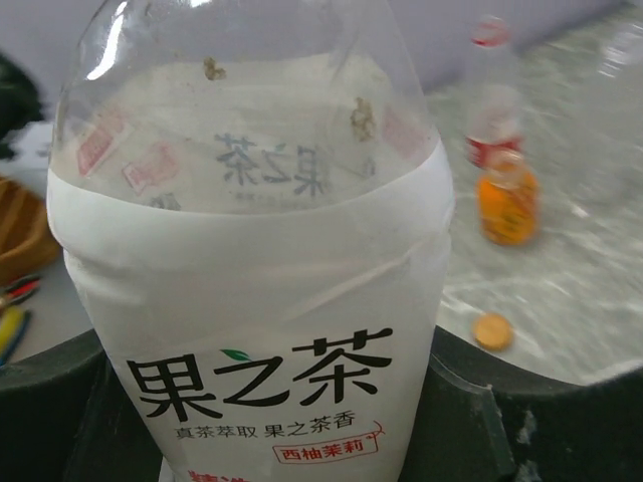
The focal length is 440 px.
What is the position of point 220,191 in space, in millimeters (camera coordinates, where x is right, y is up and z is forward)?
(-15, 7, 63)

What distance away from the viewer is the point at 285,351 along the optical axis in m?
0.07

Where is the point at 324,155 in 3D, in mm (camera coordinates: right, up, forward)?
(0, 13, 66)

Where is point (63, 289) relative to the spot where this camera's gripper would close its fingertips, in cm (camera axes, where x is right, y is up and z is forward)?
(-45.4, -7.1, 61.3)

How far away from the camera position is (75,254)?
6.6cm

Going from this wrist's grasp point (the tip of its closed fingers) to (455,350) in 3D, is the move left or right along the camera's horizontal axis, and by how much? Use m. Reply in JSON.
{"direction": "right", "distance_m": 0.042}

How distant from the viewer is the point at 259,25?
70 millimetres

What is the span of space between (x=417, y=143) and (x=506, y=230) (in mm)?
485

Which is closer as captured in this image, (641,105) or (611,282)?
(641,105)

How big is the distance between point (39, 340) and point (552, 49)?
97.2 centimetres

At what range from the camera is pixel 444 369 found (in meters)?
0.08

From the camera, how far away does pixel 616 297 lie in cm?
47.0

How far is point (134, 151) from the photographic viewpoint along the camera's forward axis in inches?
2.57

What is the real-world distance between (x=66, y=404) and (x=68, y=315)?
76.9 cm

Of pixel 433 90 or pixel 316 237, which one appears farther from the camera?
pixel 433 90

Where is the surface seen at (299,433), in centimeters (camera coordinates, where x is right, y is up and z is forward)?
(-0.4, -3.6, 8.2)

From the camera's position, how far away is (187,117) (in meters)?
0.07

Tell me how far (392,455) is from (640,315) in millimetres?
474

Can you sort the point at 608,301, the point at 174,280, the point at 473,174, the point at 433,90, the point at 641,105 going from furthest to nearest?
the point at 433,90 > the point at 473,174 > the point at 608,301 > the point at 641,105 > the point at 174,280

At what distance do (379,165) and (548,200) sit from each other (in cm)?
56.4

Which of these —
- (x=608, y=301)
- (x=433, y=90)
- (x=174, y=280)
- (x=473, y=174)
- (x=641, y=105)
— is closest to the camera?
(x=174, y=280)

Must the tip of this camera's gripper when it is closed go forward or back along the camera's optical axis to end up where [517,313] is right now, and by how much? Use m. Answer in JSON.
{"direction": "forward", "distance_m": 0.343}

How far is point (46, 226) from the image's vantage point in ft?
2.64

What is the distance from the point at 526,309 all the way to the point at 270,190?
0.49 meters

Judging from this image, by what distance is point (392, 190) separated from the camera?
69mm

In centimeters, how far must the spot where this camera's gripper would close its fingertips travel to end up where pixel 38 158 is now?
35.7

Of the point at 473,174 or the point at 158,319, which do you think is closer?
the point at 158,319
